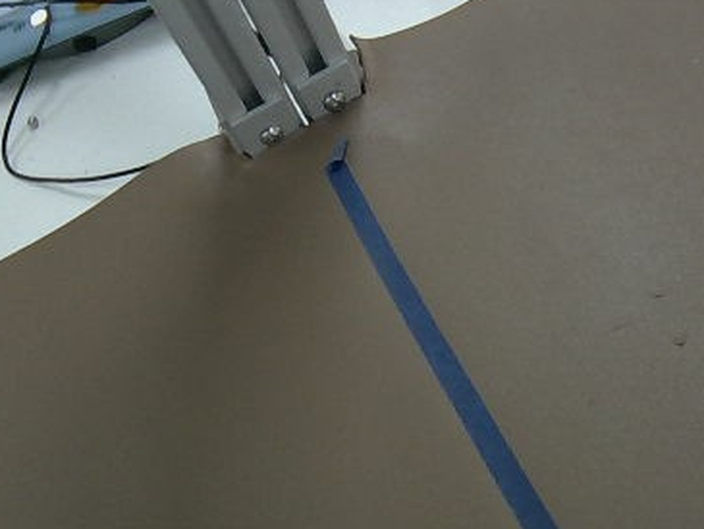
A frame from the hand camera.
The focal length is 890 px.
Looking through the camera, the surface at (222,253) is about 0.398 m away.
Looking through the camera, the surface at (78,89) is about 0.699 m away.
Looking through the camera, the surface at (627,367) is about 0.302 m away.
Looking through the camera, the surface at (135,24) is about 0.710 m away.
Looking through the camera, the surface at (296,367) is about 0.350 m away.
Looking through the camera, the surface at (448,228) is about 0.364 m away.
